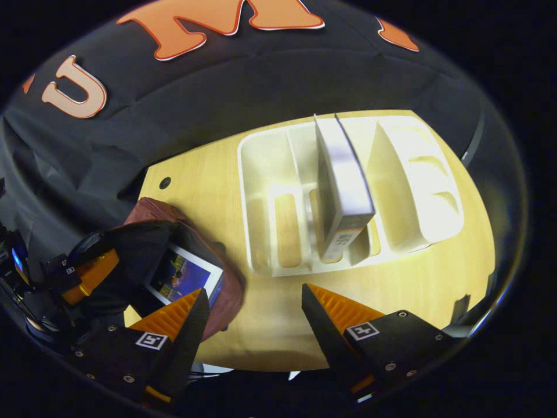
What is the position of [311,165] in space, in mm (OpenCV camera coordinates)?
(68, -97, 361)

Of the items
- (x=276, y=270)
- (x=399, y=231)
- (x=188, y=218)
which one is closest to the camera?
(x=399, y=231)

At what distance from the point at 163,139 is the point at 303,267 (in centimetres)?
58.7

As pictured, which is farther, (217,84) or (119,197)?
(119,197)

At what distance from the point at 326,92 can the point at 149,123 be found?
1.695 ft

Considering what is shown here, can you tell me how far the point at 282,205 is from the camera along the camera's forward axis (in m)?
0.41

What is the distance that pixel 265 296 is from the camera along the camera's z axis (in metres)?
0.35

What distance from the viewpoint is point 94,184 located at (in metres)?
0.46

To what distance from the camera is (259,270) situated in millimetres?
281

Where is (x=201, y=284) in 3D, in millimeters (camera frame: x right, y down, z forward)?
(-156, 182, 338)

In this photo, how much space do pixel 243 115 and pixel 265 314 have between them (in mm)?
581

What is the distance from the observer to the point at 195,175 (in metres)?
0.54

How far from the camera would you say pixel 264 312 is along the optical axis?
0.33 m

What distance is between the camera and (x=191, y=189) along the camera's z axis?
0.52 metres

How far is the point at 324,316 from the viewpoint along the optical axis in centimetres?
9.8

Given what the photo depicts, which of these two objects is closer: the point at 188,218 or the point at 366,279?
the point at 366,279

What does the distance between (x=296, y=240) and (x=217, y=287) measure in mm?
196

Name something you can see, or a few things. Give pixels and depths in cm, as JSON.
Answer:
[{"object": "counter", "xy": [214, 174], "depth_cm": 52.4}, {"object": "bookshelf", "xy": [272, 168], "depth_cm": 36.7}]
